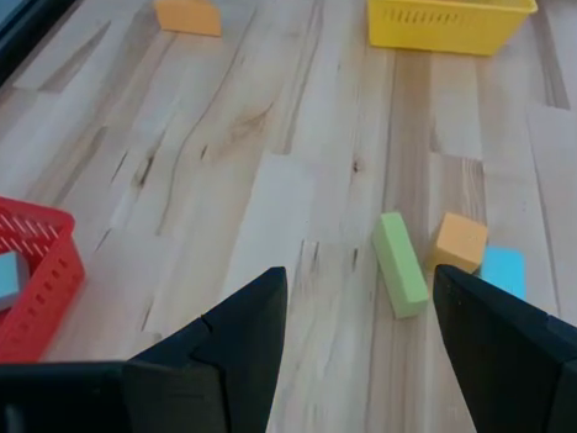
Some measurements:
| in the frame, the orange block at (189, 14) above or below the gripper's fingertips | above |
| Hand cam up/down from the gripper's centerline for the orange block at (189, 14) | up |
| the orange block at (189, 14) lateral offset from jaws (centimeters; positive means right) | -13 |
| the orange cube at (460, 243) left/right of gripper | right |
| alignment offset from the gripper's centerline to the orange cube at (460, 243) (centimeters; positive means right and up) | (7, -5) |
